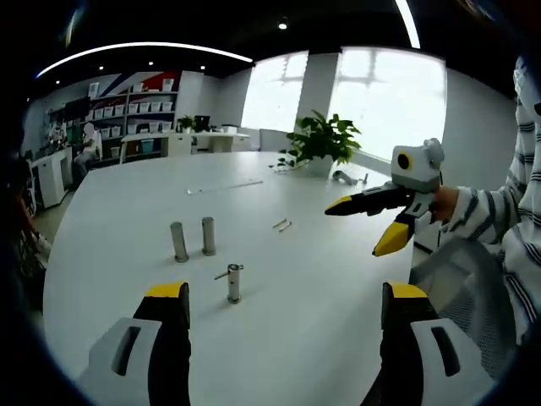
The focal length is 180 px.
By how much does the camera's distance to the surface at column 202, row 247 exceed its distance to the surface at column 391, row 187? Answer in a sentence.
The gap is 5.0 cm.
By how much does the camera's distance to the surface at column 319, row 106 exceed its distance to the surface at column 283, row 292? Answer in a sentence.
The gap is 231.8 cm.
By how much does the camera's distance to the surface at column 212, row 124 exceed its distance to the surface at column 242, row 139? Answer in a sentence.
The gap is 183.9 cm.
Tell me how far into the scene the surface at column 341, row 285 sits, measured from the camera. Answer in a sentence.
The camera is 26.8 cm from the surface at column 341, row 285.
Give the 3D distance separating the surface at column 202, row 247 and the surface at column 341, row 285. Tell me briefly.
25.1 cm
